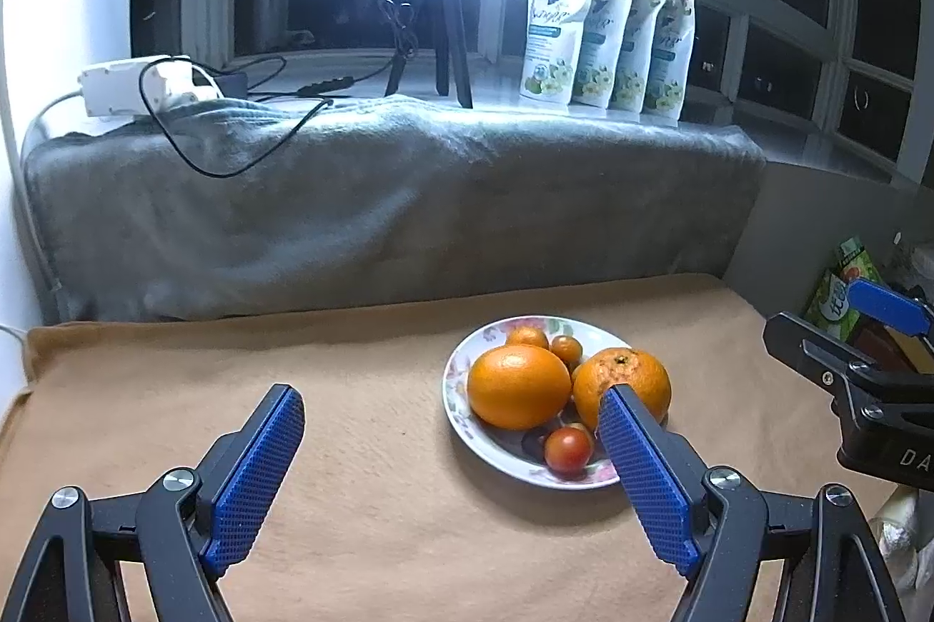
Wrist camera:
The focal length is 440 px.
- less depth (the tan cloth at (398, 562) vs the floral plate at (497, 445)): the tan cloth
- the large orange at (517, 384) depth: 29cm
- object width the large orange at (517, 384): 7cm
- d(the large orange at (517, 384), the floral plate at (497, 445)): 5cm
